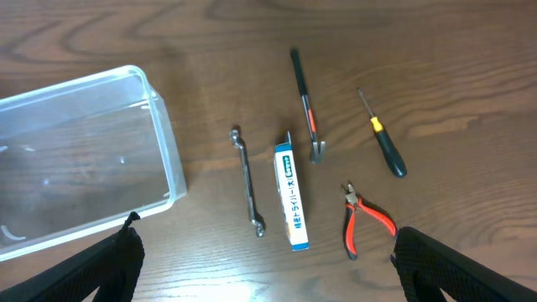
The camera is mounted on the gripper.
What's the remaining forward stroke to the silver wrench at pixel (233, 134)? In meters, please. 0.320
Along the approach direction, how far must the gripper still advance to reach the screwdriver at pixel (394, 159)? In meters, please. 0.291
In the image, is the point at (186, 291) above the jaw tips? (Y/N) N
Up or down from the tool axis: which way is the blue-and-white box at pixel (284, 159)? down
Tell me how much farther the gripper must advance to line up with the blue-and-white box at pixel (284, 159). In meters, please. 0.237
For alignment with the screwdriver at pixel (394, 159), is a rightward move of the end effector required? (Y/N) Y
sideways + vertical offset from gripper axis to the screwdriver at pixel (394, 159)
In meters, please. right: 0.190, down: 0.110
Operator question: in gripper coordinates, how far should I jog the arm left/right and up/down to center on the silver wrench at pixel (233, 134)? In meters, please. left: 0.052, down: 0.082
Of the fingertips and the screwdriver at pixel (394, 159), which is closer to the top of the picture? the screwdriver at pixel (394, 159)
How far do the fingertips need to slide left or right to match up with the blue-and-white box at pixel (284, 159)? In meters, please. right: 0.021
